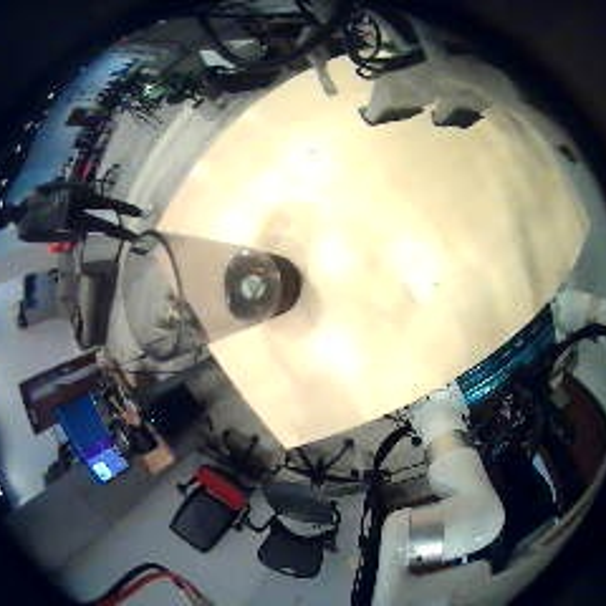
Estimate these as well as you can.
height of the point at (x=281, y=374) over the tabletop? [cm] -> 0.0
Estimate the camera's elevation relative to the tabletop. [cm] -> 34.3
